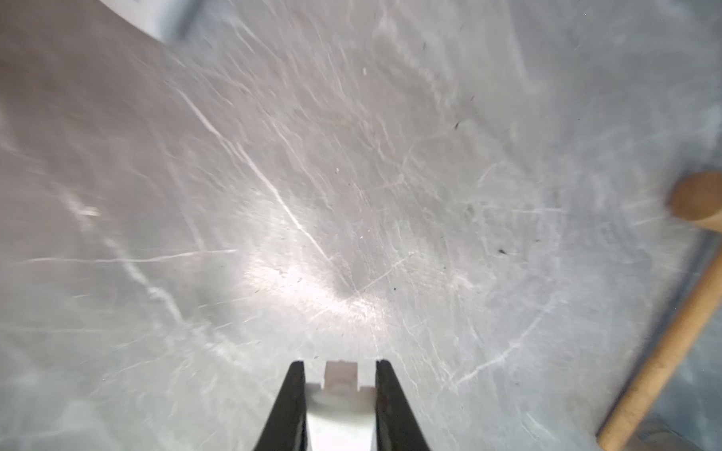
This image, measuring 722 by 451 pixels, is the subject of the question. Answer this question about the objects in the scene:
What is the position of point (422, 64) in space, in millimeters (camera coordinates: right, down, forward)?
(33, -83, 147)

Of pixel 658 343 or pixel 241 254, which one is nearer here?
pixel 241 254

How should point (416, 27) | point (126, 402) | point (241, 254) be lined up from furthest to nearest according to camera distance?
point (126, 402), point (241, 254), point (416, 27)

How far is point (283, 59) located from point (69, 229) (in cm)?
16.6

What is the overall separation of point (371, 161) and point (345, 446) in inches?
4.89

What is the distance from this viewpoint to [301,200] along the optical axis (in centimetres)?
16.1

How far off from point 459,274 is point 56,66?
0.851ft

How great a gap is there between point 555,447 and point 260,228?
0.854 feet

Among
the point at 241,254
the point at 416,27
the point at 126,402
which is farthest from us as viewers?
the point at 126,402

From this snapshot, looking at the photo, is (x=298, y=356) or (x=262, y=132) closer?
(x=262, y=132)

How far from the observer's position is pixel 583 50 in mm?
149

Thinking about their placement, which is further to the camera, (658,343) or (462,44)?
(658,343)

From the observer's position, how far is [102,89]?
0.142m

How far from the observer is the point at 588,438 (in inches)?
8.14

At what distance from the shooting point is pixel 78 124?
14.6cm

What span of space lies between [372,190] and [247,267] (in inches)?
3.59

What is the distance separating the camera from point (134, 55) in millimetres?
140

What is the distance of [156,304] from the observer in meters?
0.172

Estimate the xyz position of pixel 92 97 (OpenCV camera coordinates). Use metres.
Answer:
(-0.152, -0.068, 0.143)

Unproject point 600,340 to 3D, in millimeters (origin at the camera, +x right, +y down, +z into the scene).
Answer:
(161, 73, 189)

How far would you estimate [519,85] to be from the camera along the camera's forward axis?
0.498ft

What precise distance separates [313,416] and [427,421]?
0.165 meters

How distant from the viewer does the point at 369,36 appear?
143mm
